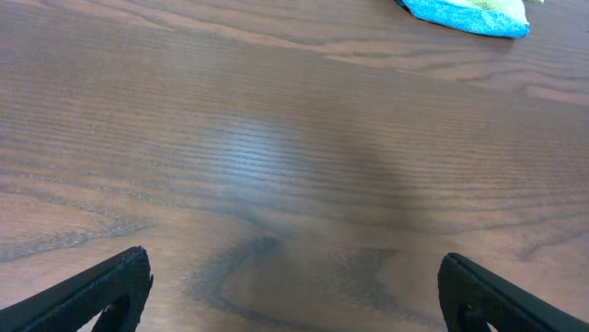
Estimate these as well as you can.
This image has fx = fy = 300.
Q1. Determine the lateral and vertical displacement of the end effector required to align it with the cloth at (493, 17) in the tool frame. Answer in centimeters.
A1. 23.5 centimeters right / 8.3 centimeters up

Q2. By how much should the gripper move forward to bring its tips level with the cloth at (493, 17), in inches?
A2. About 12.5 inches

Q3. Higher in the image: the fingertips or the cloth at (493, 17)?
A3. The cloth at (493, 17)

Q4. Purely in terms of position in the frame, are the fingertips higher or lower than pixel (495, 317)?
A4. Higher

